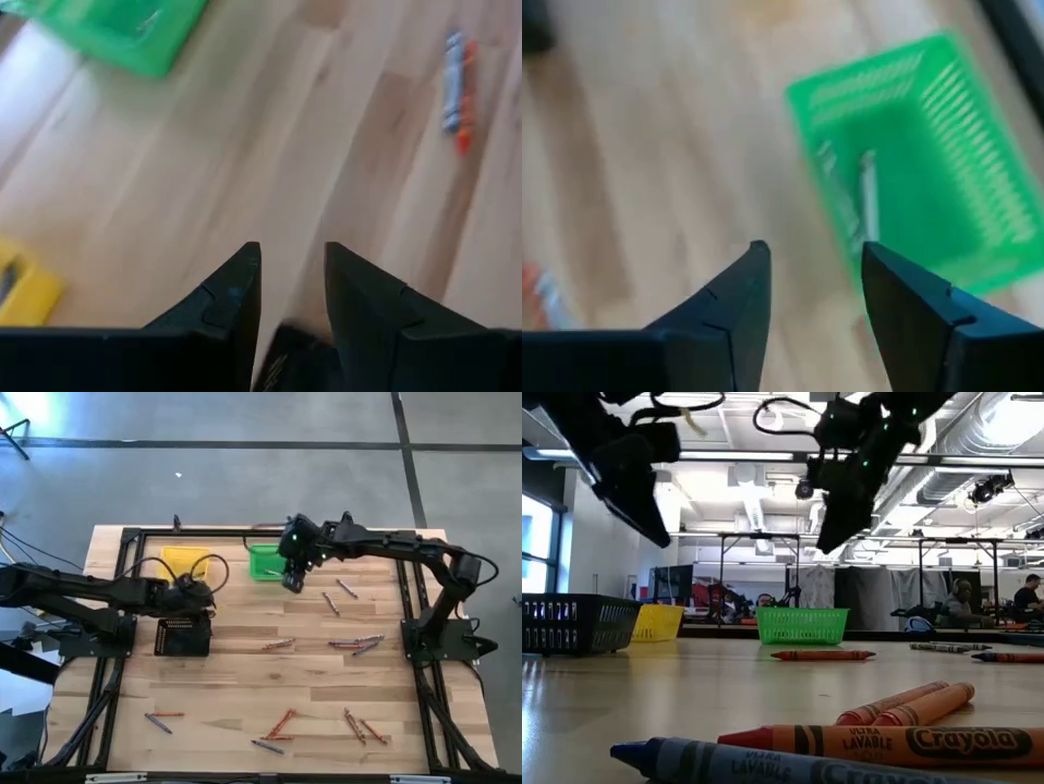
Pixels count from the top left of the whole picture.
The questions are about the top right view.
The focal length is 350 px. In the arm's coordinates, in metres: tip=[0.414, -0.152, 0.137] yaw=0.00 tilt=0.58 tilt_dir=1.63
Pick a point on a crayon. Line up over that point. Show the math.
Crayon: at (869, 196)
Going straight down, the gripper lands at: (811, 265)
Gap right in the picture ≈ 0.041 m
Gap up in the picture ≈ 0.048 m
Picture right, in the arm's axes = (cos(yaw), sin(yaw)) = (cos(0.00), sin(0.00)) = (1.000, 0.000)
Picture up, in the arm's axes = (-sin(yaw), cos(yaw)) = (0.000, 1.000)
Move = gap right * picture right + gap up * picture up = 0.041 * (1.000, 0.000) + 0.048 * (0.000, 1.000) = (0.041, 0.048) m
New position = tip + move = (0.414, -0.152) + (0.041, 0.048) = (0.455, -0.104) m
Distance to move = sqrt(0.041^2 + 0.048^2) = 0.063 m
Lined up to begin with (within 0.02 m)? 0.063 >= 0.02, so no
